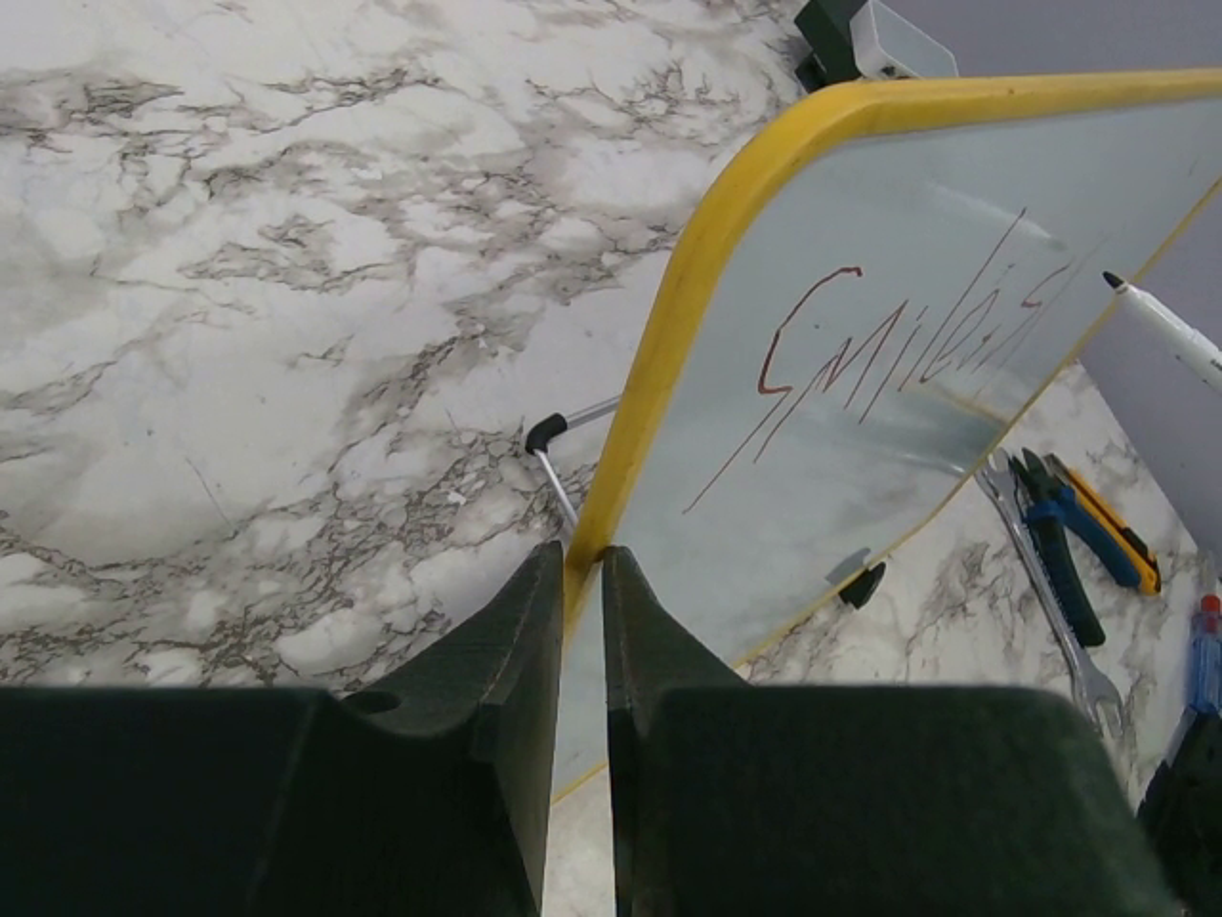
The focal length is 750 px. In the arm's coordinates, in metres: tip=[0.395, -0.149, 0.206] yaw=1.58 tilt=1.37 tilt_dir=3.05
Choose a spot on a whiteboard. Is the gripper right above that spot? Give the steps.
Whiteboard: at (902, 295)
Going straight down, the gripper lands at: (583, 562)
Gap right in the image ≈ 0.061 m
Gap up in the image ≈ 0.062 m
Image right, in the arm's axes = (cos(yaw), sin(yaw)) = (cos(1.58), sin(1.58)) = (-0.009, 1.000)
Image up, in the arm's axes = (-sin(yaw), cos(yaw)) = (-1.000, -0.009)
Move = gap right × image right + gap up × image up = 0.061 × (-0.009, 1.000) + 0.062 × (-1.000, -0.009) = (-0.063, 0.060) m
Goal = tip + move = (0.395, -0.149) + (-0.063, 0.060) = (0.332, -0.089) m
Distance to move = √((-0.063)² + 0.060²) = 0.087 m
Lined up (within 0.02 m)? 0.087 ≥ 0.02, so no
